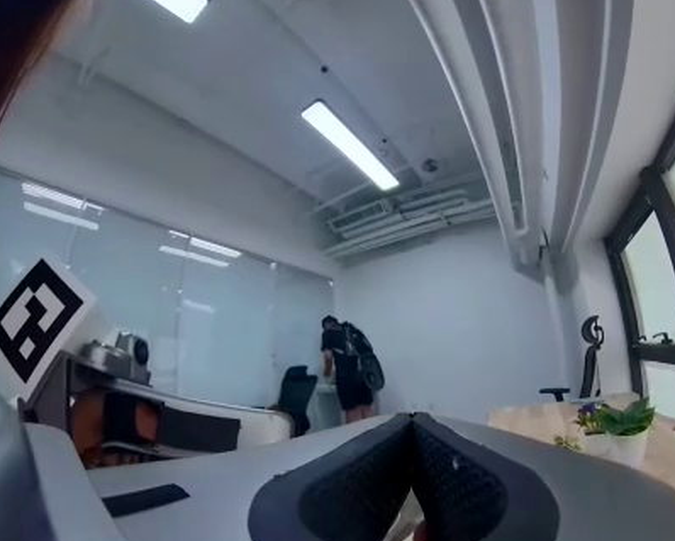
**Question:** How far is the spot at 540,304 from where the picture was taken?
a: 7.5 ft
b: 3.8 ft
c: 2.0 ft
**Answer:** a

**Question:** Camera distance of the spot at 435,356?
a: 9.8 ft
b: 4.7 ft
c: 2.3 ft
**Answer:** a

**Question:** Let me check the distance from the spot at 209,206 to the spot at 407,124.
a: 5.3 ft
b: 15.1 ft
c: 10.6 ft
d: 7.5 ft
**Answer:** d

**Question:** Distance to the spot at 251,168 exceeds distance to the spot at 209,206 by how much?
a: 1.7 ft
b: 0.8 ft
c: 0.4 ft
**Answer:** a

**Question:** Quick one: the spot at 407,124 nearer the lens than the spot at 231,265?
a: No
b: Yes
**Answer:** b

